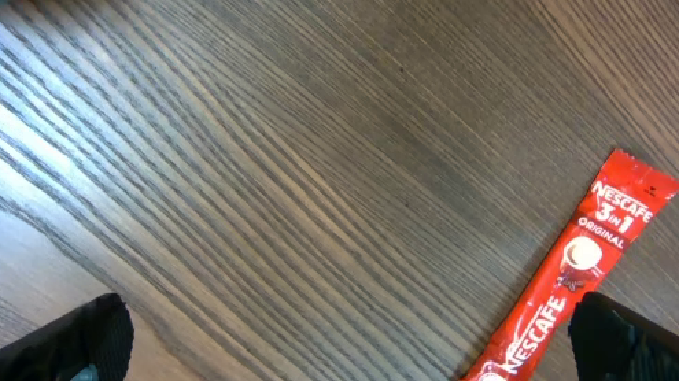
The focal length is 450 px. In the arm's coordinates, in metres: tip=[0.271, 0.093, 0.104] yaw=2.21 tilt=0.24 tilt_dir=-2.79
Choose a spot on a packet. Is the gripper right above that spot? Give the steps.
Packet: at (631, 191)
Spot straight below the gripper: (335, 175)
Offset right in the image ≈ 0.145 m
Offset up in the image ≈ -0.007 m
Image right, in the arm's axes = (cos(yaw), sin(yaw)) = (cos(2.21), sin(2.21)) = (-0.597, 0.803)
Image up, in the arm's axes = (-sin(yaw), cos(yaw)) = (-0.803, -0.597)
Move = offset right × image right + offset up × image up = 0.145 × (-0.597, 0.803) + (-0.007) × (-0.803, -0.597) = (-0.081, 0.121) m
New position = tip + move = (0.271, 0.093) + (-0.081, 0.121) = (0.190, 0.214) m
Distance to move = √((-0.081)² + 0.121²) = 0.146 m
Lined up (within 0.02 m)? 0.146 ≥ 0.02, so no
